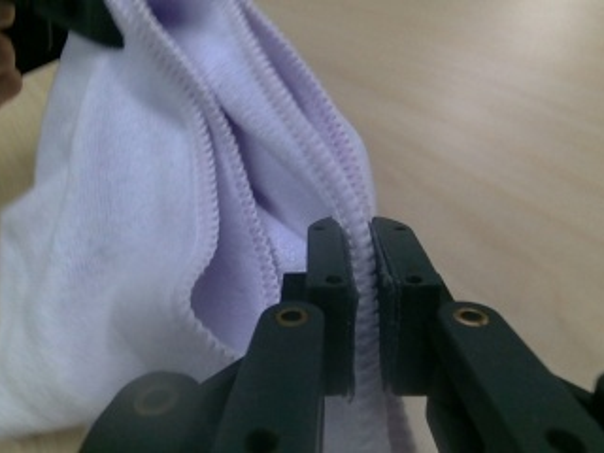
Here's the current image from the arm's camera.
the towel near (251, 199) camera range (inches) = 5.5
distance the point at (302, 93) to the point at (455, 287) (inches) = 4.1
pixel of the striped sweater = Not in the image.
